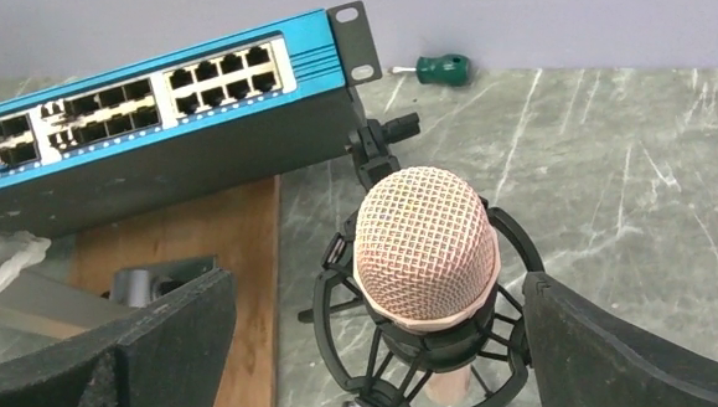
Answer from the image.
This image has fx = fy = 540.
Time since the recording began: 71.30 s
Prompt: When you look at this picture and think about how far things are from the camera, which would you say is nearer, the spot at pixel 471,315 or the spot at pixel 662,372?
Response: the spot at pixel 662,372

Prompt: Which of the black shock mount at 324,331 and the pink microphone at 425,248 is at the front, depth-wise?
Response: the pink microphone

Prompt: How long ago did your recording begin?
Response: The recording began 71.30 seconds ago.

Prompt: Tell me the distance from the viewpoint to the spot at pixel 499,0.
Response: ~524mm

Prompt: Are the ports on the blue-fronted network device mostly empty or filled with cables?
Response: The ports are mostly empty, with no network cables plugged in.

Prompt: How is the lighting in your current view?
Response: Bright and fairly even

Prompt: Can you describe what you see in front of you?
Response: A pink mesh-headed microphone in a black shock mount sits between two dark gripper fingers, with a blue-fronted network switch, a wooden board and a small green screwdriver on a grey marbled surface.

